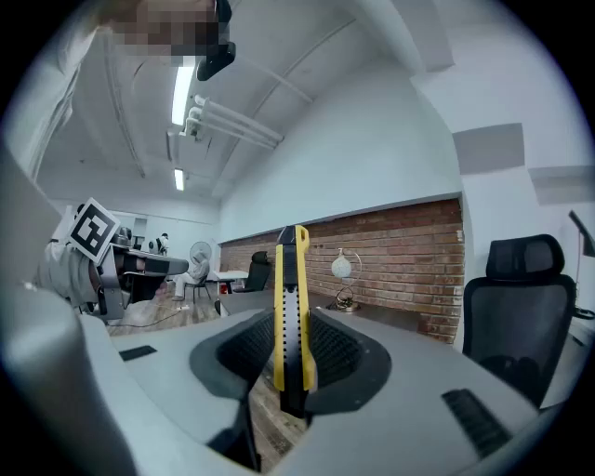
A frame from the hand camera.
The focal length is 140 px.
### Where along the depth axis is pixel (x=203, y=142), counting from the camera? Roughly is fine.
~203 centimetres

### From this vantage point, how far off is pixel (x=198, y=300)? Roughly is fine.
~249 centimetres

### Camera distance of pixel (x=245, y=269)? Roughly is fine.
~257 centimetres

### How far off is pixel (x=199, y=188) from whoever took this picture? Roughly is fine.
~382 centimetres

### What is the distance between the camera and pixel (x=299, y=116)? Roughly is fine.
~158 centimetres

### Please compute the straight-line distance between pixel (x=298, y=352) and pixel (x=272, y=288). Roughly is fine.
~183 centimetres

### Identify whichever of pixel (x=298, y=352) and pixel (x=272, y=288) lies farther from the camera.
pixel (x=272, y=288)

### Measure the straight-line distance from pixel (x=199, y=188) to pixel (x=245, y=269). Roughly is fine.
~331 centimetres

